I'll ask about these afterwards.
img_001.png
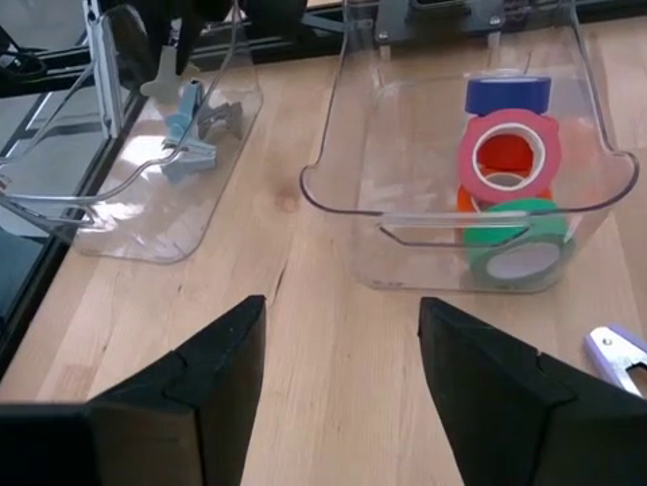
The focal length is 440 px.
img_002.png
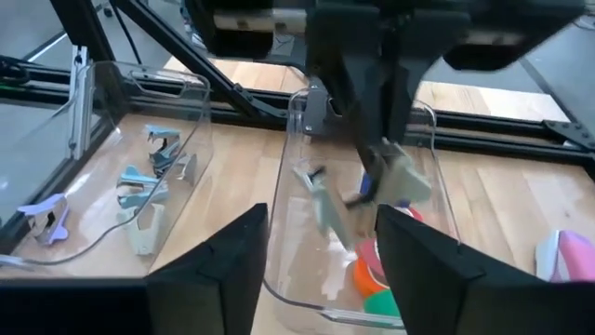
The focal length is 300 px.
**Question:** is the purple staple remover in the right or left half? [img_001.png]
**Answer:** Right

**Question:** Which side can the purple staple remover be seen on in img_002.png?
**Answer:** Left

